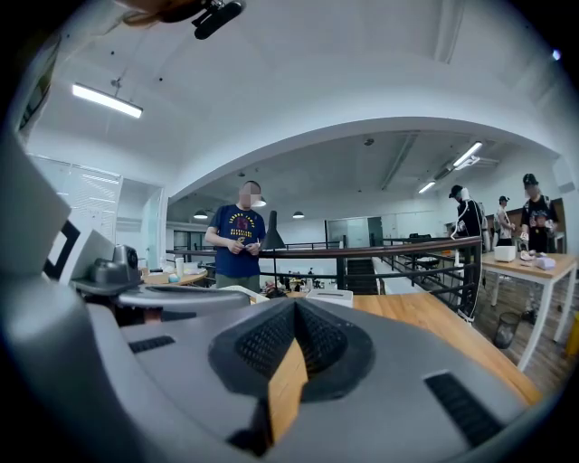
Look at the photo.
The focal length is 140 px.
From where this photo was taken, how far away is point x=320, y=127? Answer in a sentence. It's roughly 110.5cm from the lens.
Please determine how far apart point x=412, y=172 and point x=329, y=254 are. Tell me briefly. 501.5cm or so.
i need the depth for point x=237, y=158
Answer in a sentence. It's 149.8cm away.
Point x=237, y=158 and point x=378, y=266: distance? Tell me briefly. Just about 497.9cm.
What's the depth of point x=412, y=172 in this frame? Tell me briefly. 359.9cm from the camera.
